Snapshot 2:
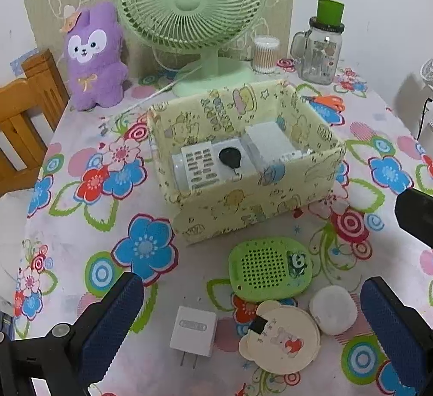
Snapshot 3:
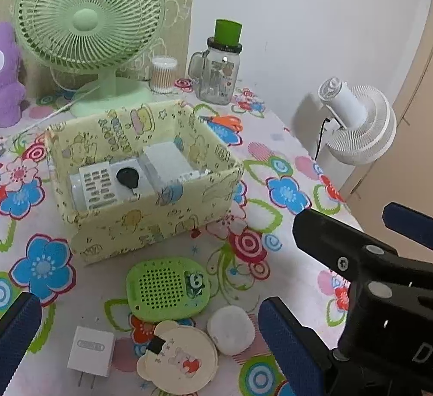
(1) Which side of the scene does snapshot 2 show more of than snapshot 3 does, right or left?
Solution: left
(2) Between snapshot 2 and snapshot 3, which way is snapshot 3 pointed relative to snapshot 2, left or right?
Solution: right
